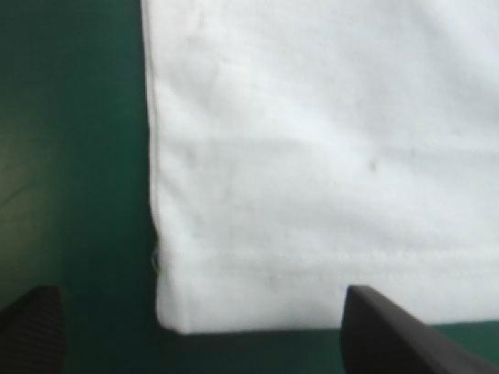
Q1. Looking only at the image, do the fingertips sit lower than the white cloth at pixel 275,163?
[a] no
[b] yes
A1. b

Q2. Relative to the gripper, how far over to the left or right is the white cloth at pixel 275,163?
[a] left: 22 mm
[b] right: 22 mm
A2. b

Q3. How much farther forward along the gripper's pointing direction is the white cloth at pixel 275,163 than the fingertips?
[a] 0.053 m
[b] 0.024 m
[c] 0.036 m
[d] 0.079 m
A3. c

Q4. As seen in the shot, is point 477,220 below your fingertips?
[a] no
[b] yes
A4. a

